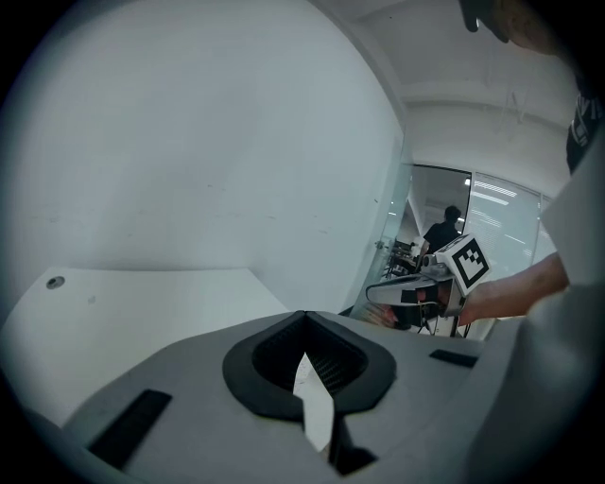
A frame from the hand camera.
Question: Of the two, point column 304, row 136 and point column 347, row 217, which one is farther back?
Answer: Point column 347, row 217 is farther.

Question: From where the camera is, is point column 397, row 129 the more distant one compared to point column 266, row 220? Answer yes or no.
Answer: yes

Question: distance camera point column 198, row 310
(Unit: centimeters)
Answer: Its depth is about 30.3 centimetres.

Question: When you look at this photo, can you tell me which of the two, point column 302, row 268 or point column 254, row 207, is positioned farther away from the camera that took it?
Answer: My answer is point column 302, row 268.

